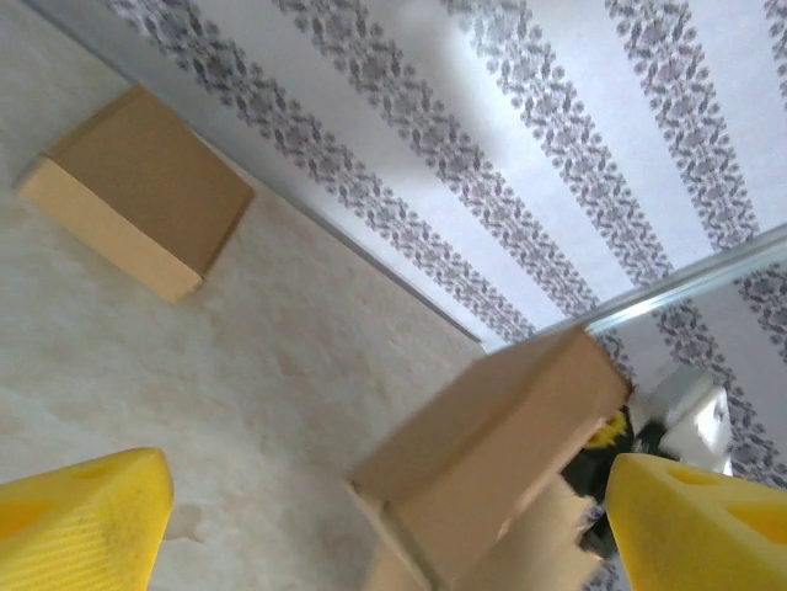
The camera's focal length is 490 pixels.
Input: is the brown cardboard box near 129,181 on the gripper's right side
Output: No.
Input: how far ahead of the gripper tips is the brown cardboard box near 129,181 along its axis
(Unit: mm) Leave out the unit.
Output: 335
